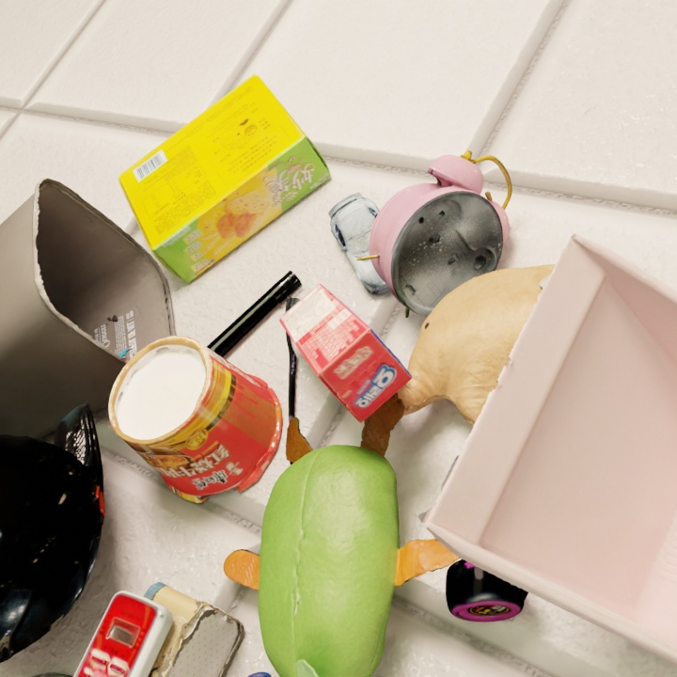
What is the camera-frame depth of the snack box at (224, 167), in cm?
98.5
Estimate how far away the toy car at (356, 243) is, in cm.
86.3
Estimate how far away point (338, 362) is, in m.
0.711
